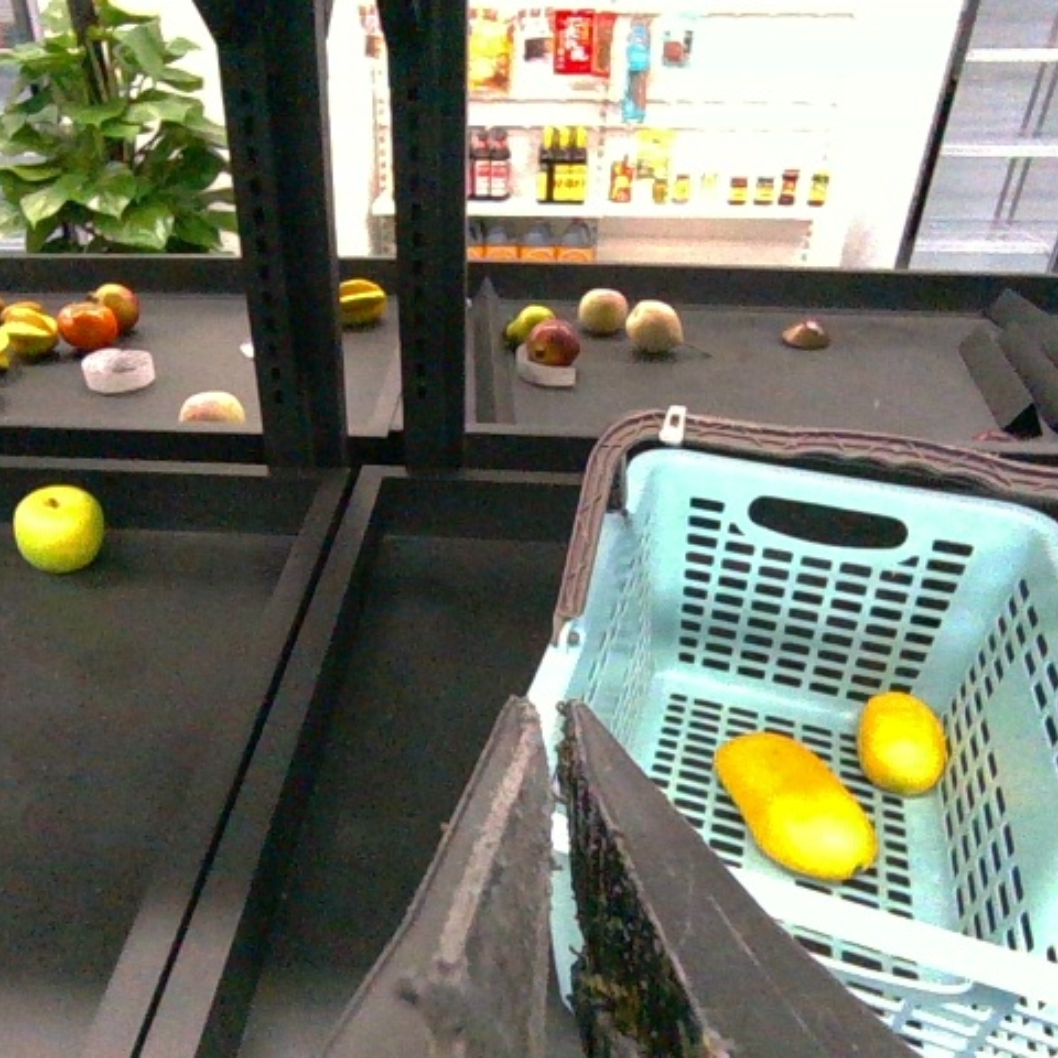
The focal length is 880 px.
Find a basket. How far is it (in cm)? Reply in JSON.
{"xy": [1052, 618], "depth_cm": 51.8}
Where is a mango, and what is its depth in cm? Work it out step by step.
Location: (792, 805)
Endpoints: (741, 735), (848, 878)
Size in pixels = sqrt((848 - 741)^2 + (878 - 735)^2) = 179 px
True size: about 10.7 cm
Depth = focal length * true size / size in pixels = 880 * 10.7 / 179 = 52.6 cm
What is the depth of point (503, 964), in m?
0.060
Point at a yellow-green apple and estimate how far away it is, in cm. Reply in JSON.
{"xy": [62, 525], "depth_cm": 83.9}
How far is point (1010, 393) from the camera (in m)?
1.210
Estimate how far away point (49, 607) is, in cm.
81.8
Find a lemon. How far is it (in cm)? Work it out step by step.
Location: (900, 741)
Endpoints: (902, 693), (902, 794)
Size in pixels = 794 - 693 = 101 px
True size: about 7.1 cm
Depth = focal length * true size / size in pixels = 880 * 7.1 / 101 = 61.9 cm
